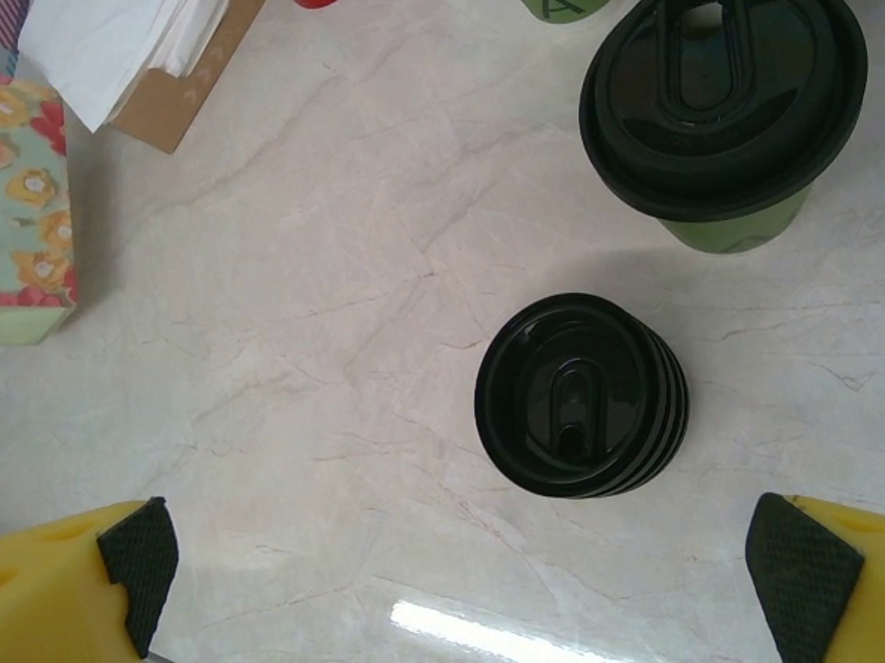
distance left right from fingers to the lid at (717,83)?

8.3cm to the right

How much further along its pointing direction must the tool tip go to reach the level of the lid at (717,83)?

roughly 13.1cm

how far is the lid at (717,83) off the gripper line vertically in the hand cam

5.5cm up

